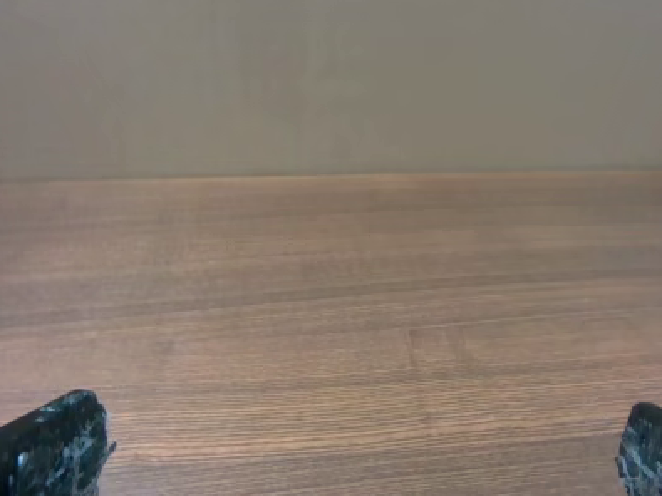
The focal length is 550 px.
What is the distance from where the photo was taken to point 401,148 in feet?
2.040

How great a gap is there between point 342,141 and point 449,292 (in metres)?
0.256

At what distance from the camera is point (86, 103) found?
1.911 ft

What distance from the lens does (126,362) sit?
14.45 inches

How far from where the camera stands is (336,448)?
0.304 m

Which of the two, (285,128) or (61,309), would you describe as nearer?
(61,309)

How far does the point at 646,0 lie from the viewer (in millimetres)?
542

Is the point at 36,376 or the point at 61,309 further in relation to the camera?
the point at 61,309

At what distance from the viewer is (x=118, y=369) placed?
1.184 ft

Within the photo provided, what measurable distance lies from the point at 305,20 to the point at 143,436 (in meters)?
0.416

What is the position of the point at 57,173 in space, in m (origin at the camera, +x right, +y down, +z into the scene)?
(-0.301, -0.083, 0.622)

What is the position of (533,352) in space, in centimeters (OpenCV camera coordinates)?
(14.0, 7.2, 36.6)

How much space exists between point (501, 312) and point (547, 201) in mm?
214

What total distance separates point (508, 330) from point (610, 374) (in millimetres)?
73

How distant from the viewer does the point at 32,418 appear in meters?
0.082

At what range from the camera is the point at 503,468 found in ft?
0.948

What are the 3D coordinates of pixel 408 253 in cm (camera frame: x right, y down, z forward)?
(6.9, 0.5, 47.8)

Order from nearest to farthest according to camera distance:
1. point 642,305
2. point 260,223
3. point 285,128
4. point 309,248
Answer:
point 642,305
point 309,248
point 260,223
point 285,128

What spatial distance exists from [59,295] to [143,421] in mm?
161

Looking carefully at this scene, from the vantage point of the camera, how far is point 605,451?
296mm

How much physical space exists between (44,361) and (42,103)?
12.90 inches

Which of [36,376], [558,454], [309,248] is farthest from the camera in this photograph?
[309,248]

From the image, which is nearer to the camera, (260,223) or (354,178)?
(260,223)
